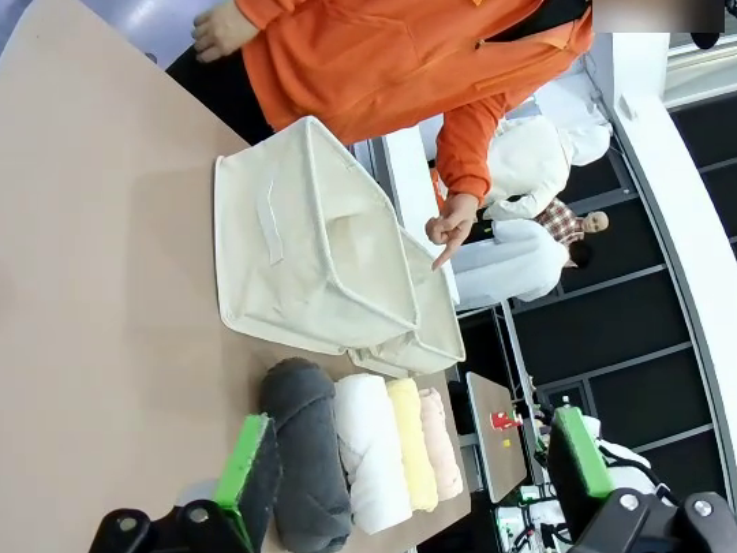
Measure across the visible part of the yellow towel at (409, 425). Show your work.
Real span ≈ 21.1 cm
Endpoints: (400, 379), (427, 509)
Span in pixels = √((427 - 400)² + (509 - 379)²) = 133 px
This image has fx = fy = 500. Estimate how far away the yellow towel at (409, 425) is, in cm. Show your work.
Depth = focal length × real span / span in pixels = 500 × 21.1 / 133 = 79.3 cm
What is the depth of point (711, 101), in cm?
405.6
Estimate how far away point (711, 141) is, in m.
3.97
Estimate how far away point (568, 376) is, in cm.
423.4
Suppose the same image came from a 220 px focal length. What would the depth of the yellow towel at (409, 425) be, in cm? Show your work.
Depth = focal length × real span / span in pixels = 220 × 21.1 / 133 = 34.9 cm
